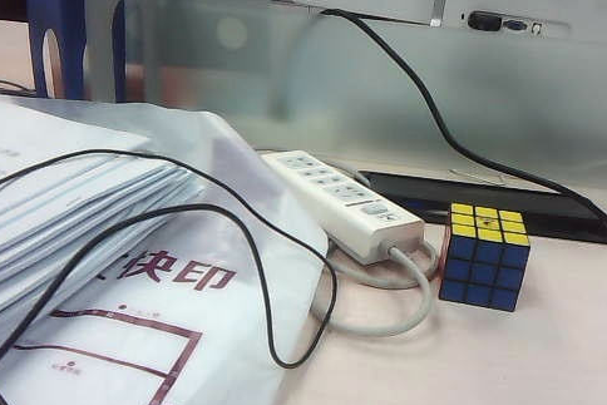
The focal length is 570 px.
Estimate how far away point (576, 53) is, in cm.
62.5
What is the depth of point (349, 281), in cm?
44.8
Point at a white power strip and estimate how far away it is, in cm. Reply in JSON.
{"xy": [368, 225], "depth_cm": 44.6}
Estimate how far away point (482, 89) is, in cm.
65.0
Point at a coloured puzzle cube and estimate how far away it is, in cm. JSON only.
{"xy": [487, 246], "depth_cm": 41.4}
